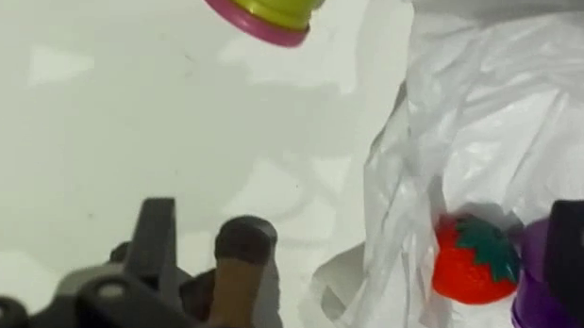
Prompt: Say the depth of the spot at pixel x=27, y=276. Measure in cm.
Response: 44.6

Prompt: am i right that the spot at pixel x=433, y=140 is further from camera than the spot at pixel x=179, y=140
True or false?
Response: False.

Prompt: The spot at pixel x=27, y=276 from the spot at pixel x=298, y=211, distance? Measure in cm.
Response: 19.0

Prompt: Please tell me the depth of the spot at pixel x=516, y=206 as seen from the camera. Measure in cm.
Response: 37.8

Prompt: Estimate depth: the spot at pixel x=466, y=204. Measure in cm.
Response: 38.1

